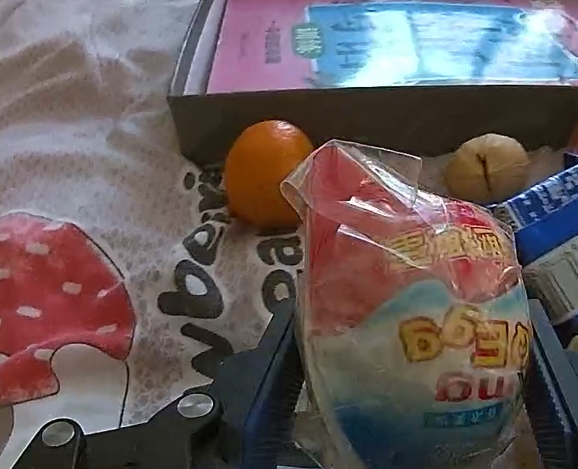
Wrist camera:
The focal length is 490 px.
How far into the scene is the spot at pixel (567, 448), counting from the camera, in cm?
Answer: It's roughly 6.6 cm from the lens.
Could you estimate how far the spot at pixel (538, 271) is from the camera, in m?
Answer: I'd say 0.137 m.
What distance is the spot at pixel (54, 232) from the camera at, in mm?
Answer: The camera is 174 mm from the spot at pixel (54, 232).
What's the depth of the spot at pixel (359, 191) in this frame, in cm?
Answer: Around 9.8 cm.
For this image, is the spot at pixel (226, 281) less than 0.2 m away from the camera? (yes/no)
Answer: Yes.
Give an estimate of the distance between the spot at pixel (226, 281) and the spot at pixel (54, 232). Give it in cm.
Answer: Around 7.2 cm, point to point.
